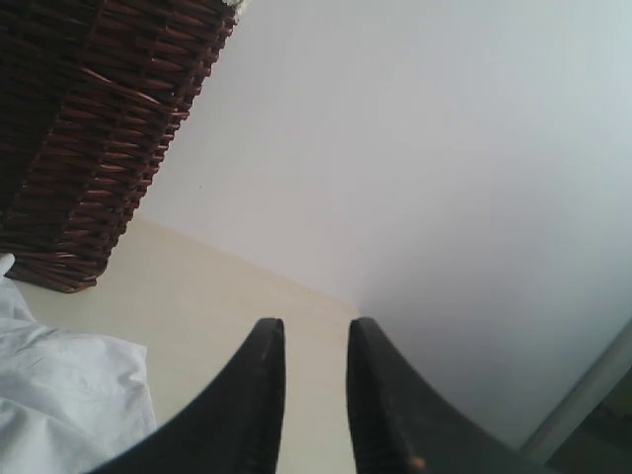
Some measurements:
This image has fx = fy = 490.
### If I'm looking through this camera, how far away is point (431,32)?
0.646 m, roughly.

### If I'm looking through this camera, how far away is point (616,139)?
0.741 m, roughly.

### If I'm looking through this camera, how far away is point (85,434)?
0.337 m, roughly.

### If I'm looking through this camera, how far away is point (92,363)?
0.408 m, roughly.

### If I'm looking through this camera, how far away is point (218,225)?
0.719 m, roughly.

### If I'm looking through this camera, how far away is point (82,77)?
0.386 m, roughly.

